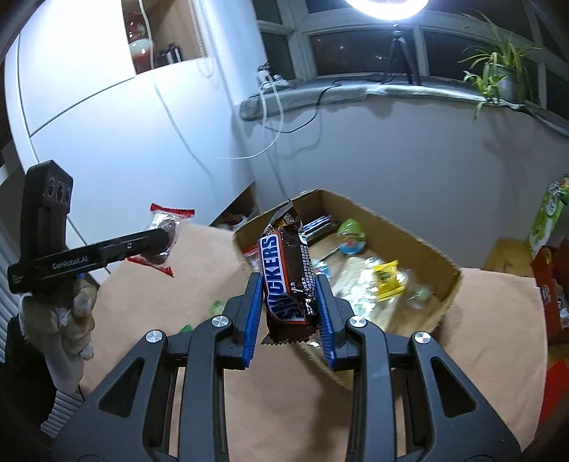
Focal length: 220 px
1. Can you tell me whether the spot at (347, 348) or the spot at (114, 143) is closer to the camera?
The spot at (347, 348)
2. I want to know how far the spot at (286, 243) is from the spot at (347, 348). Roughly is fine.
Approximately 3 inches
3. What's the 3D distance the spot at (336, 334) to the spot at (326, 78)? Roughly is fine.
Approximately 56 inches
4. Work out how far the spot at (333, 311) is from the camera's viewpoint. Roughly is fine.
Approximately 3 inches
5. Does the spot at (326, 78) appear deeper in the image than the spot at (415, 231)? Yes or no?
Yes
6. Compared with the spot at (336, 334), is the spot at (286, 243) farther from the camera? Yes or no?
Yes
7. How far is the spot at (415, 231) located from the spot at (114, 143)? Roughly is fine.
Approximately 36 inches
